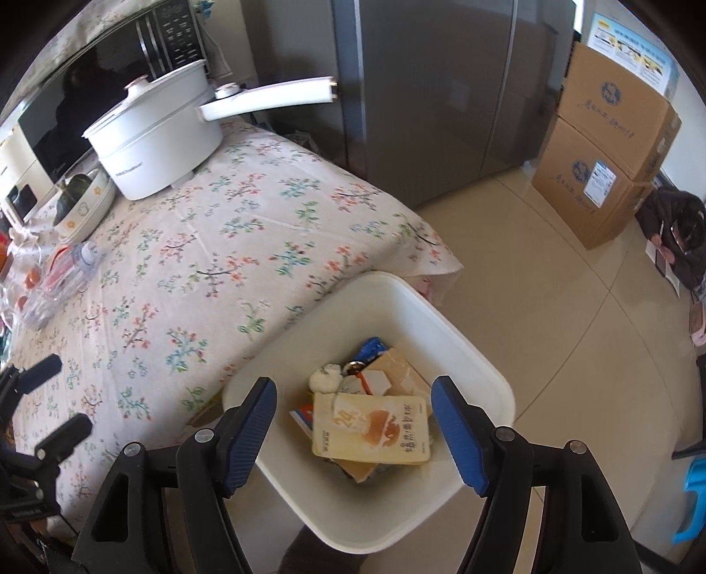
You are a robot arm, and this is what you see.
<question>Which is more close to camera, the spot at (249, 95) or the spot at (238, 345)? Tell me briefly.</question>
<answer>The spot at (238, 345), by the look of it.</answer>
<question>What's the straight distance from the spot at (453, 341) over to the spot at (238, 345), in millimetres? Tell me briefly.</question>
<answer>Best guess: 197 mm.</answer>
<question>Is the spot at (453, 341) in excess of 300 mm from the lens?</question>
<answer>no</answer>
<question>The spot at (525, 335) closer than the spot at (300, 532)?</question>
<answer>no</answer>
<question>Work out how far the spot at (496, 442) is from the camera's viewpoint. [millimetres] Tell me briefly.</question>
<answer>The camera is 69 mm from the spot at (496, 442).</answer>
